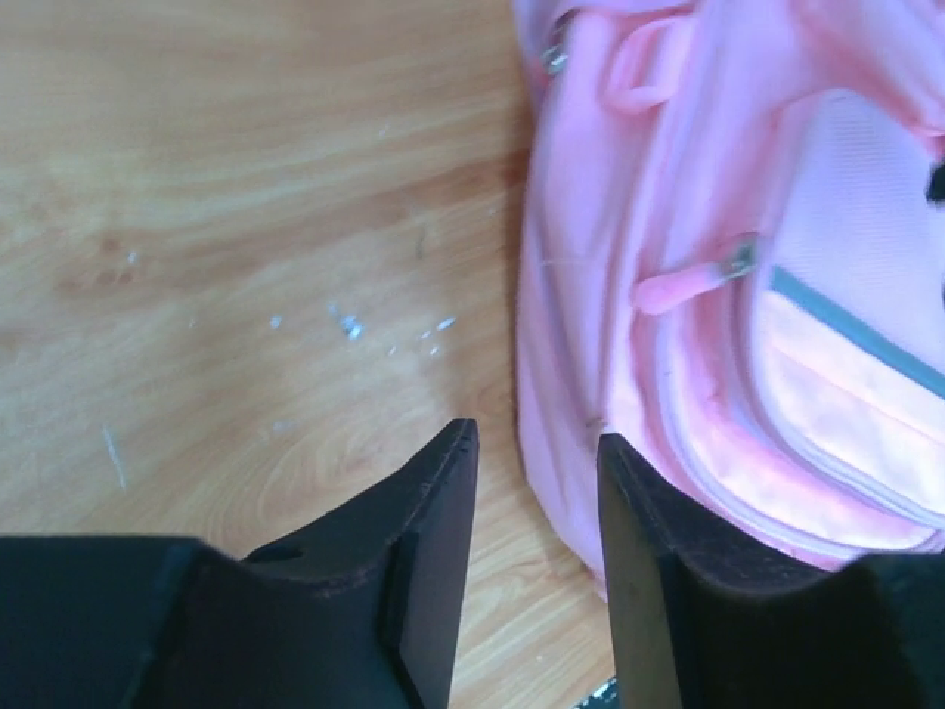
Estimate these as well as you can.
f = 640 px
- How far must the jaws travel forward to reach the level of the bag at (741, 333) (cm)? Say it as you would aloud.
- Seven centimetres.
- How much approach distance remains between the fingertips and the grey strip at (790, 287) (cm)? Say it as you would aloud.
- Nine centimetres.
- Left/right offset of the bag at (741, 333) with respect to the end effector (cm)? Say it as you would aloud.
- Right seven centimetres.
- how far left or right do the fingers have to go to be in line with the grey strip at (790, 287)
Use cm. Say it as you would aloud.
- Right nine centimetres.
